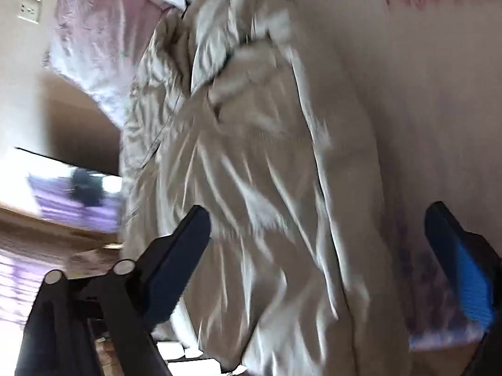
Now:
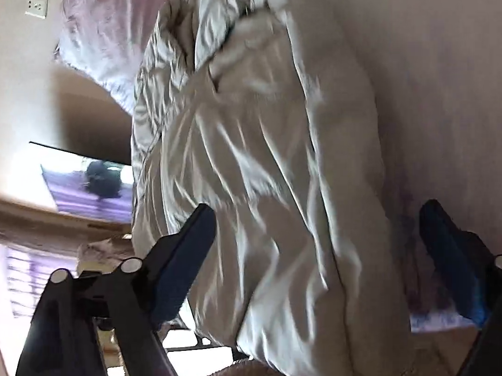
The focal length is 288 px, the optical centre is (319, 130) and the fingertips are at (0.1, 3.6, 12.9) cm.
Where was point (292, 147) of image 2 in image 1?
[300, 188]
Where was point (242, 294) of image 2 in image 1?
[248, 319]
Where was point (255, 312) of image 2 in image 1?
[263, 336]
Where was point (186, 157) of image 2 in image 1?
[188, 183]
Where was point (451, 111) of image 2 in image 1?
[447, 154]
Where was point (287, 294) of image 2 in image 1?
[297, 320]
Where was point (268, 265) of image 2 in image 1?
[275, 293]
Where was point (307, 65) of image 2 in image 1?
[314, 107]
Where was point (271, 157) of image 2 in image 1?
[278, 194]
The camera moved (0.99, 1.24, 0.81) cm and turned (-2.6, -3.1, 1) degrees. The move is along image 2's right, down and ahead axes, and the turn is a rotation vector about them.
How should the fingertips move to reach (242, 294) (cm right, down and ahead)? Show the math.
Match in image 1: (248, 319)
Lens distortion: too large to triangulate
Depth by eye ≈ 13.8 cm
Right of the camera ≈ -4.3 cm
Down from the camera ≈ 9.2 cm
From the fingertips = (right, down, depth) − fingertips = (-4.3, 9.2, 13.8) − (0.1, 3.6, 12.9) = (-4.4, 5.6, 0.9) cm
Between the fingers? no
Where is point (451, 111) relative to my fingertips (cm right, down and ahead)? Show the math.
Match in image 1: (447, 154)
Lens distortion: too large to triangulate
Depth by eye ≈ 11.3 cm
Right of the camera ≈ 5.6 cm
Down from the camera ≈ -0.8 cm
From the fingertips = (right, down, depth) − fingertips = (5.6, -0.8, 11.3) − (0.1, 3.6, 12.9) = (5.5, -4.4, -1.6) cm
Between the fingers? no
